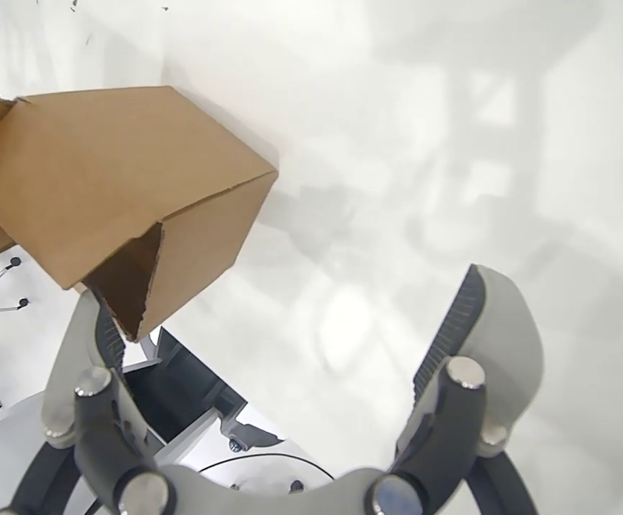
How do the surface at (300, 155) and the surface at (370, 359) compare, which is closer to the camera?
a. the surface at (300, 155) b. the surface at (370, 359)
a.
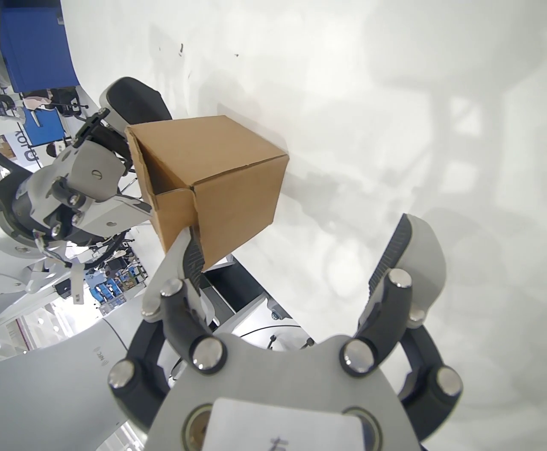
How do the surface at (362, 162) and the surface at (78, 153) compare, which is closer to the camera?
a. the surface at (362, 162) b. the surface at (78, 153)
a.
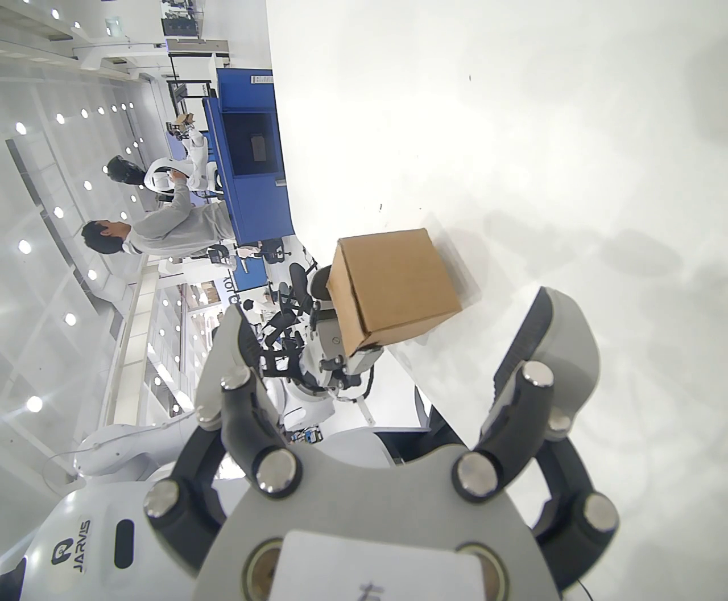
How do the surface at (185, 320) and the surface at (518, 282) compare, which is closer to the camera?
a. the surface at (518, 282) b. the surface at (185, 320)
a.
